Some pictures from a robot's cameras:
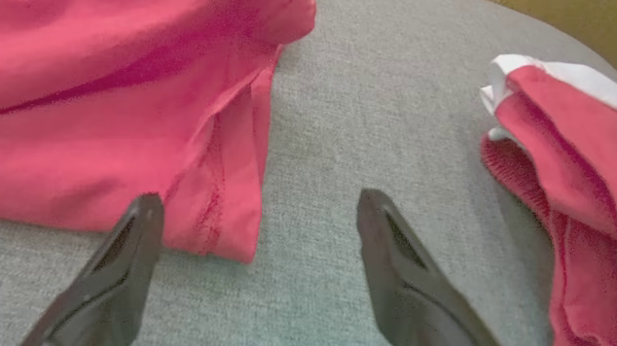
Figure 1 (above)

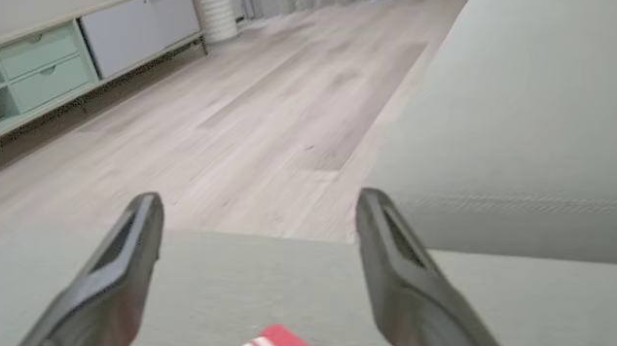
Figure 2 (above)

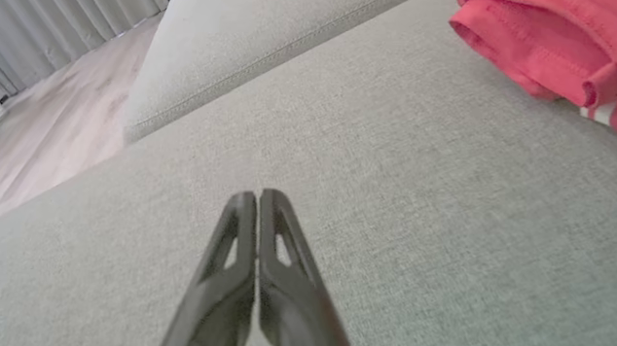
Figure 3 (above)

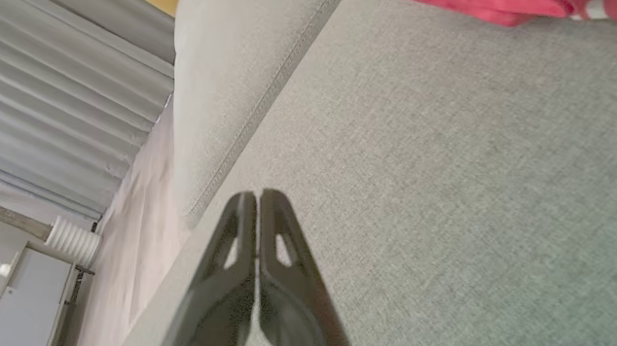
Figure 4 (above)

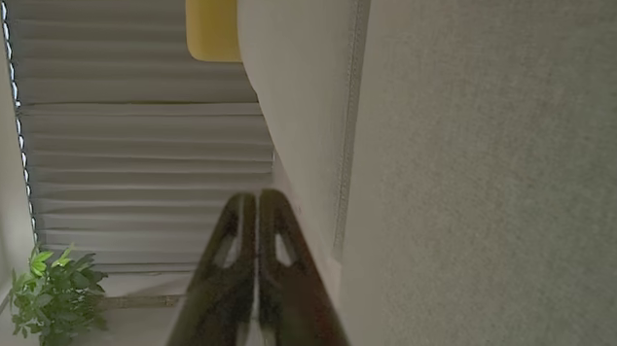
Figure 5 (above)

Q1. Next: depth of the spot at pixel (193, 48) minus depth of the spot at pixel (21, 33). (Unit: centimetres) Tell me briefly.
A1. Approximately -49.7 centimetres.

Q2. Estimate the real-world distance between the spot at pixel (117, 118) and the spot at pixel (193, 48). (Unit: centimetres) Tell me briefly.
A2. Around 118.8 centimetres.

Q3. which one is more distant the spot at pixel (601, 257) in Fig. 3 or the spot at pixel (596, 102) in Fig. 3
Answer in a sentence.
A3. The spot at pixel (596, 102) in Fig. 3, it's more distant.

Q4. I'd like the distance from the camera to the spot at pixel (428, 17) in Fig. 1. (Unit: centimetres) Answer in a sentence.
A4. The depth is 28.9 centimetres.

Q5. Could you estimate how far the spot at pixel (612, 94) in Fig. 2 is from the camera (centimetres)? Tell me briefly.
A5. 57.9 centimetres from the camera.

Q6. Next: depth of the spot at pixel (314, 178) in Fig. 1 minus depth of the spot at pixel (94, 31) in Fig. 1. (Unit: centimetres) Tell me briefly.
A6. Roughly 4.3 centimetres farther from the camera.

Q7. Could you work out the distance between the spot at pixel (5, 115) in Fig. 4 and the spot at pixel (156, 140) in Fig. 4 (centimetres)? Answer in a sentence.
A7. I get 126.6 centimetres.

